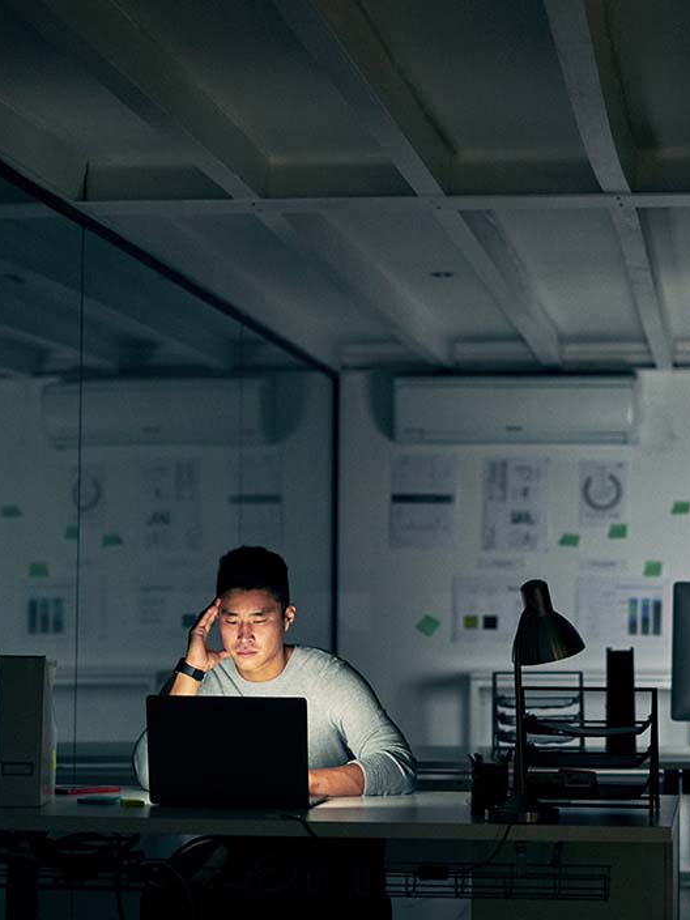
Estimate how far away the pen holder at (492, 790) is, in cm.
337.3
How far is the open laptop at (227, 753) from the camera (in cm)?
332.2
